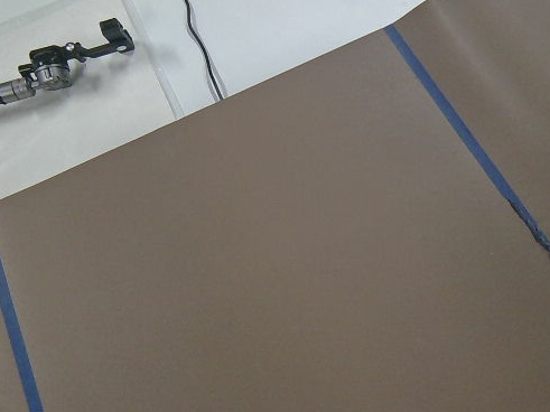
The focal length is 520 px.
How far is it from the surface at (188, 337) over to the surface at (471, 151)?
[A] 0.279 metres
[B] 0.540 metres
A

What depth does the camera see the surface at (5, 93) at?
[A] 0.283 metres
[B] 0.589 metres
B

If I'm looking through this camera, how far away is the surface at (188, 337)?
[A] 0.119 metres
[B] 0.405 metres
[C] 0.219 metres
B

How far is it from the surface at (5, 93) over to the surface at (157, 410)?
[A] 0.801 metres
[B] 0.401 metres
B

